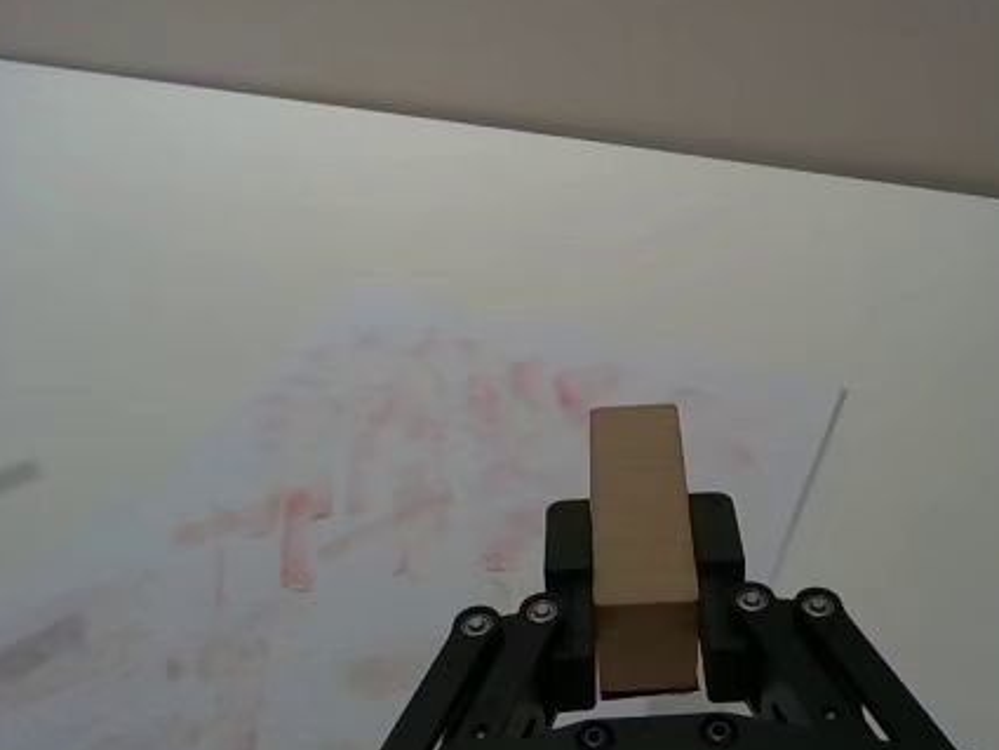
the stamp at (x=642, y=534) span across (centimeters) = 1.8
the stamp at (x=642, y=534) actual length (centimeters) = 5.3
camera range to the stamp at (x=642, y=534) (centimeters) = 16.6
